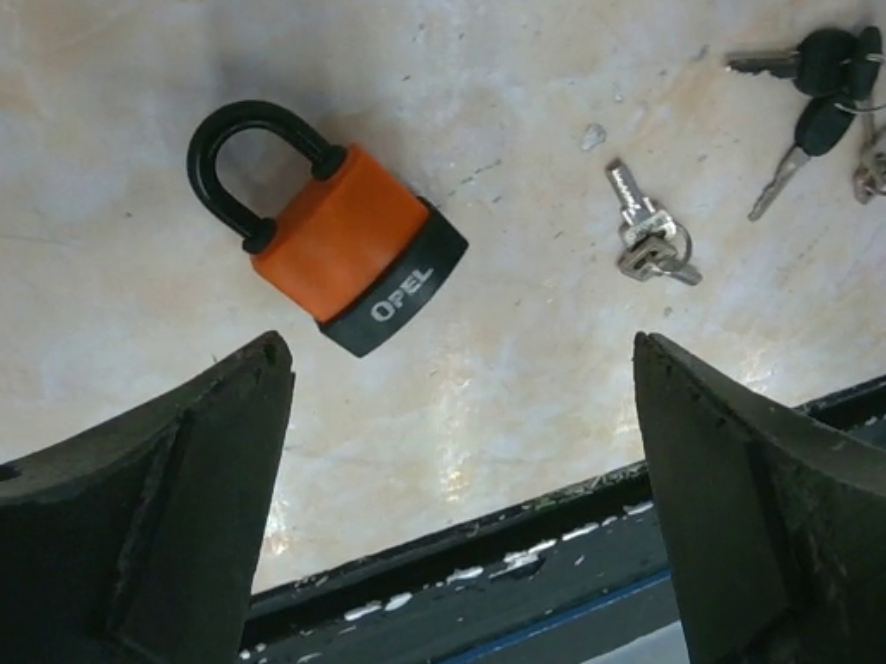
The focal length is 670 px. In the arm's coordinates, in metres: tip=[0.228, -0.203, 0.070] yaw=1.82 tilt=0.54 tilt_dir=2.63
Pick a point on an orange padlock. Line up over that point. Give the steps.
Orange padlock: pixel (360, 252)
Where the gripper would land: (412, 278)
Error right in the image ≈ -0.013 m
Error up in the image ≈ 0.010 m
Image right, in the arm's axes = (cos(yaw), sin(yaw)) = (cos(1.82), sin(1.82)) = (-0.247, 0.969)
Image up, in the arm's axes = (-sin(yaw), cos(yaw)) = (-0.969, -0.247)
Move = error right * image right + error up * image up = -0.013 * (-0.247, 0.969) + 0.010 * (-0.969, -0.247) = (-0.006, -0.015) m
Goal = tip + move = (0.228, -0.203) + (-0.006, -0.015) = (0.222, -0.218) m
Distance to move = sqrt((-0.006)^2 + (-0.015)^2) = 0.016 m
Lined up before the move (within 0.02 m)? 0.016 < 0.02, so yes
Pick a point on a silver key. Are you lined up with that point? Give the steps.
Silver key: pixel (797, 157)
Where the gripper would land: (412, 278)
Error right in the image ≈ 0.159 m
Error up in the image ≈ 0.004 m
Image right, in the arm's axes = (cos(yaw), sin(yaw)) = (cos(1.82), sin(1.82)) = (-0.247, 0.969)
Image up, in the arm's axes = (-sin(yaw), cos(yaw)) = (-0.969, -0.247)
Move = error right * image right + error up * image up = 0.159 * (-0.247, 0.969) + 0.004 * (-0.969, -0.247) = (-0.043, 0.153) m
Goal = tip + move = (0.228, -0.203) + (-0.043, 0.153) = (0.185, -0.050) m
Distance to move = sqrt((-0.043)^2 + 0.153^2) = 0.159 m
Lined up (within 0.02 m)? 0.159 >= 0.02, so no
